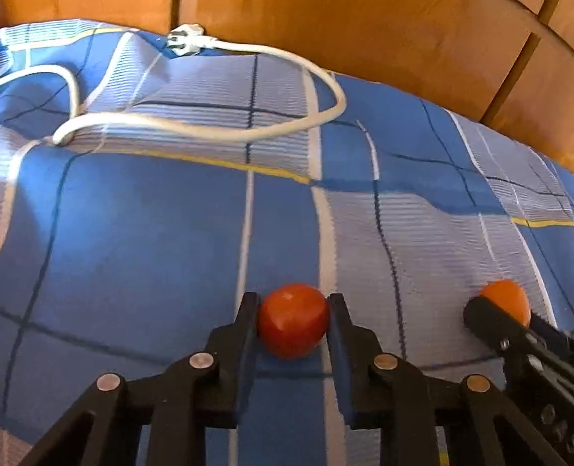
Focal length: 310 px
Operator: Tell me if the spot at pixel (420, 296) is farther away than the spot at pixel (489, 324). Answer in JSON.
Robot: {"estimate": true}
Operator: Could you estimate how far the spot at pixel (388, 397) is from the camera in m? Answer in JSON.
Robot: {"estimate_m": 0.069}
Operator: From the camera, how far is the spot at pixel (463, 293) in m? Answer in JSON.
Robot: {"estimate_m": 0.153}
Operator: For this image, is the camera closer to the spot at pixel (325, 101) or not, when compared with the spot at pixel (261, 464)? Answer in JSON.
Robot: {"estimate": false}
